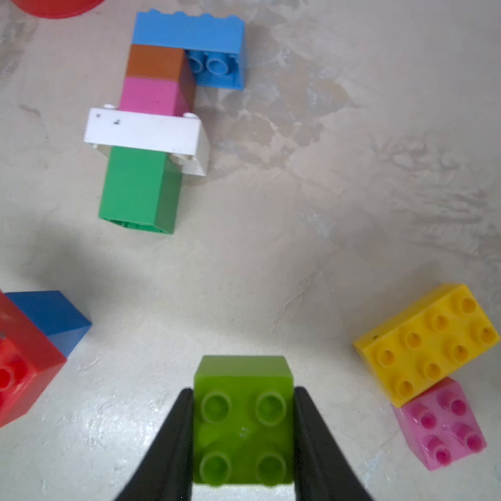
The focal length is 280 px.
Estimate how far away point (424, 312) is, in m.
0.151
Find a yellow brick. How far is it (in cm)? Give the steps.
Position in the image: (440, 332)
Opposite edges: (375, 375), (480, 306)
Size in pixels = sqrt((480 - 375)^2 + (375 - 306)^2) = 126 px
Actual size ≈ 6.3 cm
Depth = focal length * actual size / size in pixels = 280 * 6.3 / 126 = 14.0 cm
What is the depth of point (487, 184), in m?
0.174
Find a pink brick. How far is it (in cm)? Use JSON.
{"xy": [437, 421], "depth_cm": 14.6}
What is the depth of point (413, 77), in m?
0.184
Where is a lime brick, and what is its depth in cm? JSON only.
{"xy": [242, 387], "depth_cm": 8.8}
